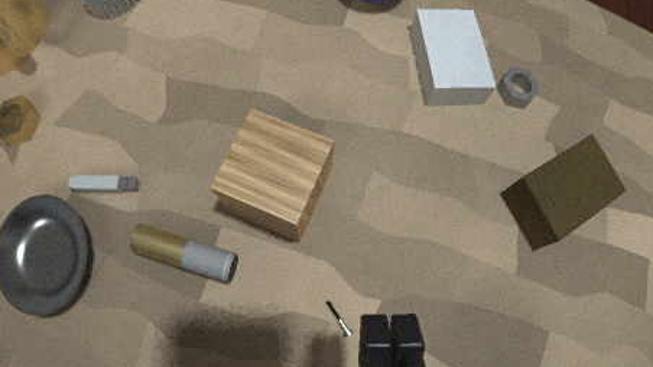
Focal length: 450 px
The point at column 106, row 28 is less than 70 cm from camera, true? yes
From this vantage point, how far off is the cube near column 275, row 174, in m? 0.227
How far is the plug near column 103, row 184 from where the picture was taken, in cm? 26.4
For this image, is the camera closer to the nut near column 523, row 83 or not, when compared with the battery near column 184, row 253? no
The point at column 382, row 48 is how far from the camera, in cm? 31.0
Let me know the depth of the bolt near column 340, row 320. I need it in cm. 24.9
